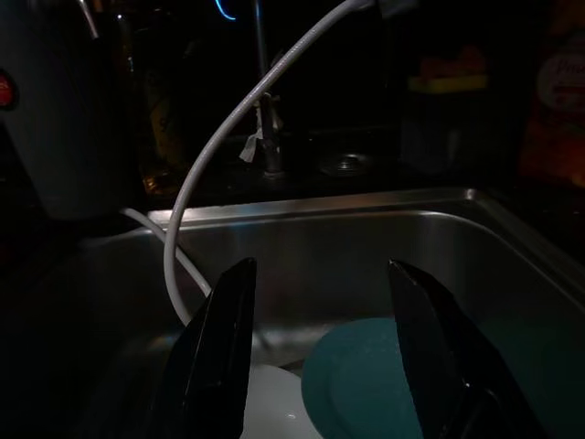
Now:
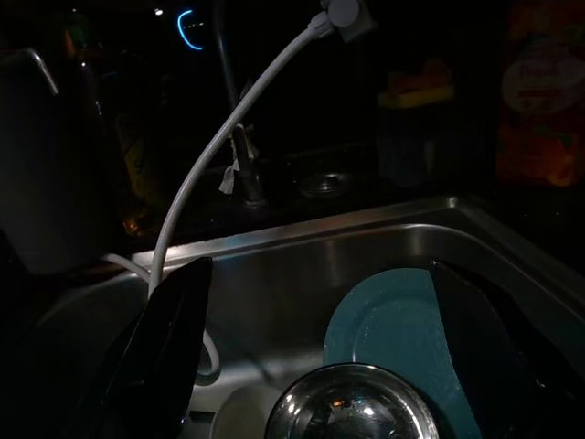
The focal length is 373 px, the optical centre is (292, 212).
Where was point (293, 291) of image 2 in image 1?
[302, 264]
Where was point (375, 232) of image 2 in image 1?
[389, 215]
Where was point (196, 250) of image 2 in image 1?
[212, 214]
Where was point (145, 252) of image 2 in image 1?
[162, 211]
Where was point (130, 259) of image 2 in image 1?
[146, 215]
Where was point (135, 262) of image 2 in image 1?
[151, 219]
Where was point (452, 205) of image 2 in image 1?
[469, 196]
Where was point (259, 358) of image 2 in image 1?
[258, 326]
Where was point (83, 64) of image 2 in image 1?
[119, 16]
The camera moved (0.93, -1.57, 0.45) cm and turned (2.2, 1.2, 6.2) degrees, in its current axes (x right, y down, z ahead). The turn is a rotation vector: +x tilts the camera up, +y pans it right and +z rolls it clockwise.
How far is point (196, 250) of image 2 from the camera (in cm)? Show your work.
Same point in image 1: (212, 214)
Lens distortion: small
Corrected for the turn = (212, 214) rotated by (-2.2, -1.2, -6.2) degrees = (205, 237)
Shift in y = 237 - 250 = -13 px
Pixels from centre = 237 - 212 = 25 px
Depth = (focal length * move down - pixels from centre * move ahead) / shift = (373 * (-1.57) - 25 * 0.45) / (-13) = (-585.61 - 11.25) / (-13) = -596.86 / (-13) = 45.9 cm
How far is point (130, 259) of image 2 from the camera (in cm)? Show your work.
Same point in image 1: (146, 215)
Lens distortion: small
Corrected for the turn = (146, 215) rotated by (-2.2, -1.2, -6.2) degrees = (139, 246)
Shift in y = 246 - 259 = -13 px
Pixels from centre = 246 - 212 = 34 px
Depth = (focal length * move down - pixels from centre * move ahead) / shift = (373 * (-1.57) - 34 * 0.45) / (-13) = (-585.61 - 15.3) / (-13) = -600.91 / (-13) = 46.2 cm
